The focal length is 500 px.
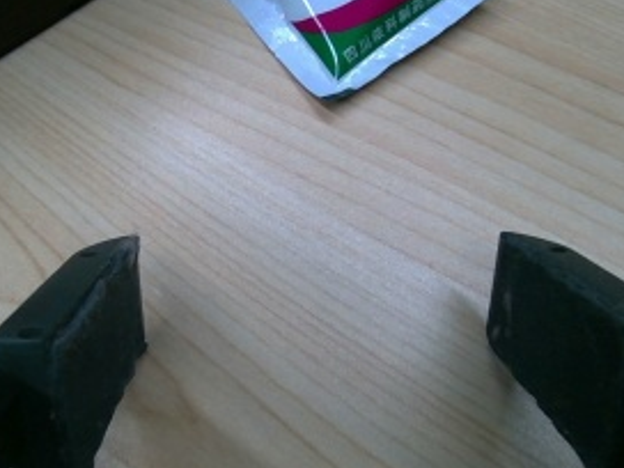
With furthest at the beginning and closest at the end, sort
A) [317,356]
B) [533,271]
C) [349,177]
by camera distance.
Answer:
[349,177] → [317,356] → [533,271]

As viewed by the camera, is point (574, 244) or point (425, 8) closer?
point (574, 244)

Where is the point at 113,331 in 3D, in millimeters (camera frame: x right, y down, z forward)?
(-30, 15, 74)

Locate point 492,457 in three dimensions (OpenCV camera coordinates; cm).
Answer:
(3.4, 4.3, 9.9)

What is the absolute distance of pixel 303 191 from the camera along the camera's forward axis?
0.122 metres

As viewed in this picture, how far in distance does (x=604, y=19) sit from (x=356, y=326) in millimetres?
127

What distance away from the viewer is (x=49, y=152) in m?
0.123

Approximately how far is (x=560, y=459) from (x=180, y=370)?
0.076 m

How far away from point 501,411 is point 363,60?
0.094 m

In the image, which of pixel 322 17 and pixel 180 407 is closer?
pixel 180 407

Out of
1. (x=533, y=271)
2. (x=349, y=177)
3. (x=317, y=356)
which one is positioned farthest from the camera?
(x=349, y=177)

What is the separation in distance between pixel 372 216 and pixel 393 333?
28mm

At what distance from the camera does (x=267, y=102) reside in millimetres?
134

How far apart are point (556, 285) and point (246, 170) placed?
0.246 feet

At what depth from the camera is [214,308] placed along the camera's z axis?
108mm

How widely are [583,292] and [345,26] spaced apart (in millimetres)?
97

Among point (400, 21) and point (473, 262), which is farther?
point (400, 21)

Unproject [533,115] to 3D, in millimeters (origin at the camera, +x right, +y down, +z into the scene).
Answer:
(59, -32, 138)

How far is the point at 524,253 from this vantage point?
3.26 inches

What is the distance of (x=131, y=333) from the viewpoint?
0.083 metres

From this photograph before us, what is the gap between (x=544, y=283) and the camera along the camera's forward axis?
78 mm

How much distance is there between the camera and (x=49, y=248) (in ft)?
0.365

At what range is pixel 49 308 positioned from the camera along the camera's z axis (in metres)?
0.063
